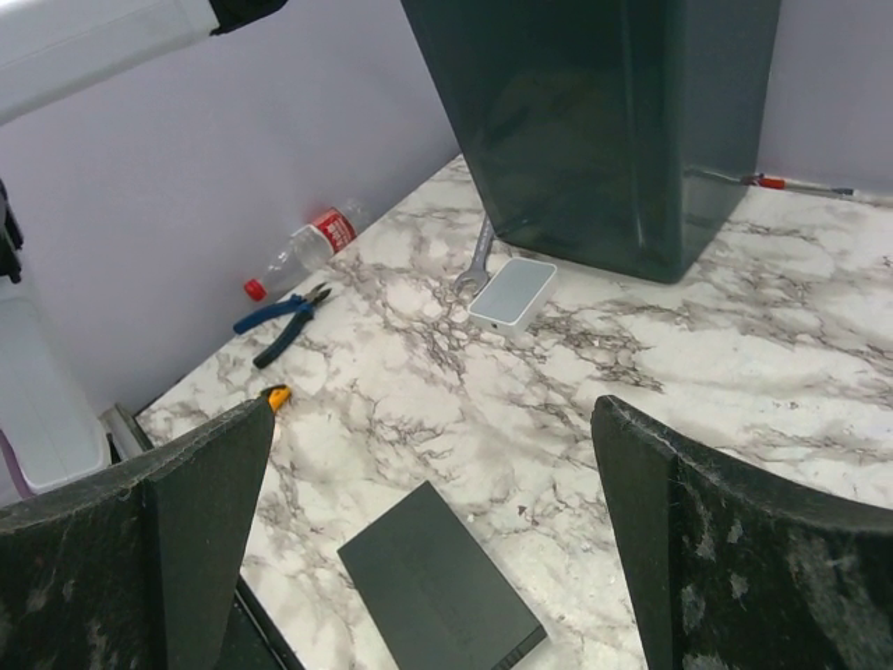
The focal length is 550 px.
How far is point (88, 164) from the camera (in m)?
0.64
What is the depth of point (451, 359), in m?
0.62
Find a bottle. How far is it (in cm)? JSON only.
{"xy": [317, 240], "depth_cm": 83.4}
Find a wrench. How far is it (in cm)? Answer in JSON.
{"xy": [476, 278], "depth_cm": 70.1}
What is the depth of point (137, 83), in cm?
64.5
